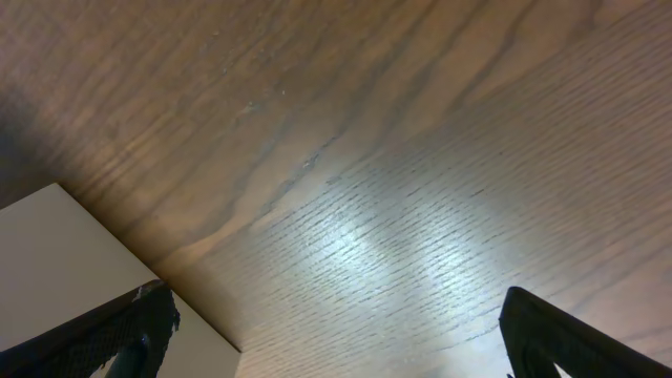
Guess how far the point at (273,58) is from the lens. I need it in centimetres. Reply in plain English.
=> The camera is 18.0 centimeters from the point at (273,58).
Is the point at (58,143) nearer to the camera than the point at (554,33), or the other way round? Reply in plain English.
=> The point at (554,33) is nearer the lens.
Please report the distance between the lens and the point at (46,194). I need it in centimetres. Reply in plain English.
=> Depth: 21.2 centimeters.
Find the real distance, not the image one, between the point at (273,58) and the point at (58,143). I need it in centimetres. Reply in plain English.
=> About 14.8 centimeters, straight-line.
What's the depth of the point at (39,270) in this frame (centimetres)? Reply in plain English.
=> 18.7 centimeters.
